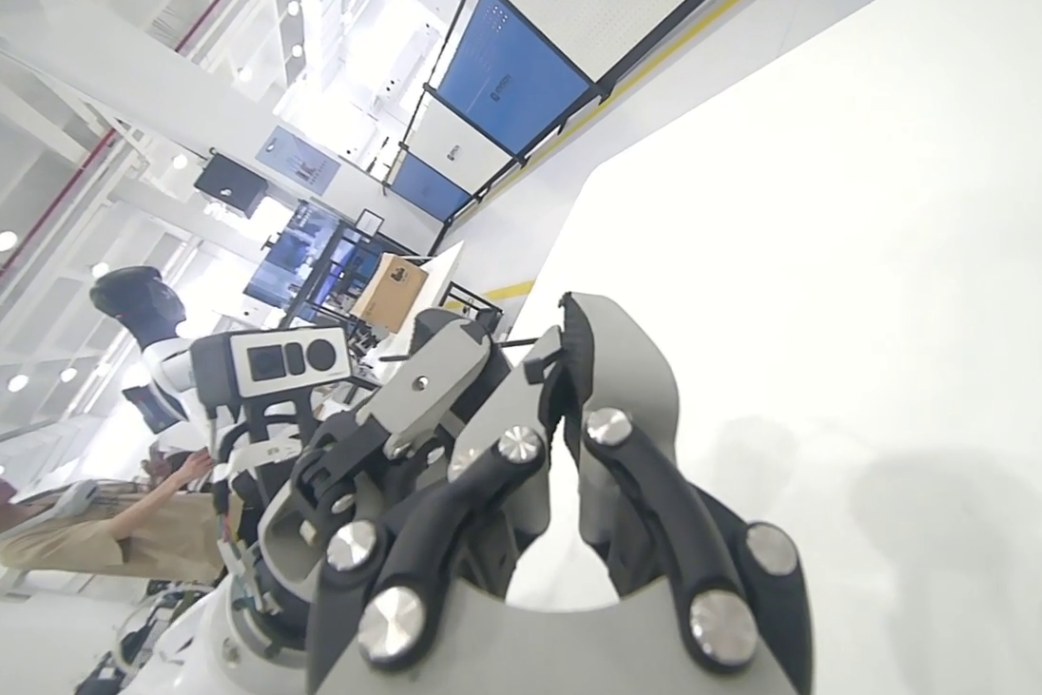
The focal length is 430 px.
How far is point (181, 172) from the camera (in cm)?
478.2
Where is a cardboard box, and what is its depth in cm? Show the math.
Location: (391, 293)
Endpoints: (372, 325), (409, 261)
Apparent span = sqrt((409 - 372)^2 + (325 - 261)^2) = 74 px
Actual span ≈ 29.3 cm
Depth = focal length * actual span / apparent span = 430 * 29.3 / 74 = 170.3 cm
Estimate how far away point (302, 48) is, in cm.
491.3
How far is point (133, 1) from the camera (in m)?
4.155
